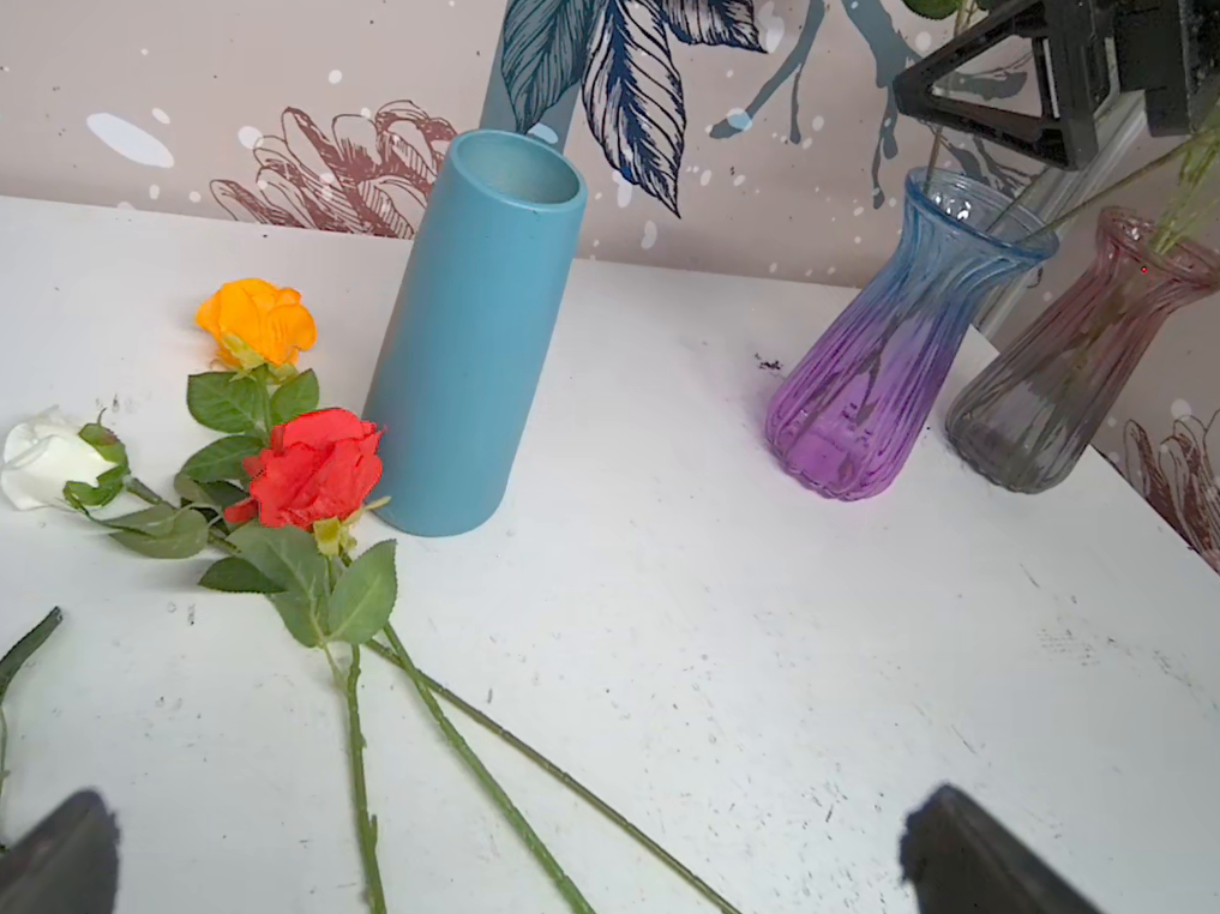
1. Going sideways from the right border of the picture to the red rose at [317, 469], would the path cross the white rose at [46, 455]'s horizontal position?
no
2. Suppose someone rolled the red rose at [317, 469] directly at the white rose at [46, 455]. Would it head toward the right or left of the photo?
left
